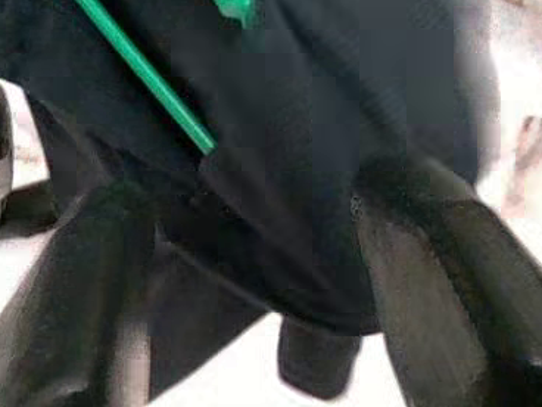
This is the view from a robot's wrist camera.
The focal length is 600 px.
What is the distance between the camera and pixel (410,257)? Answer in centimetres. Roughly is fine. 8 cm
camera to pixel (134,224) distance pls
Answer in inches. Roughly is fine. 3 in
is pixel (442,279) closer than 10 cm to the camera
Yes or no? yes
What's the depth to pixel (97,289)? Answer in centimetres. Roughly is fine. 6 cm
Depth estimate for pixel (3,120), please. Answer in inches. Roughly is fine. 19 in
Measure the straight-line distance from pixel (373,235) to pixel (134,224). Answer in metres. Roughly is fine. 0.04 m
